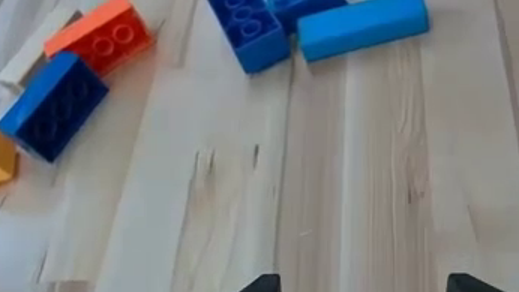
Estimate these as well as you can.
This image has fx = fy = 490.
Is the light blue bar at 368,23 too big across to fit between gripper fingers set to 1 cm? Yes
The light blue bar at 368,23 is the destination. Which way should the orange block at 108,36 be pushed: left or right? Right
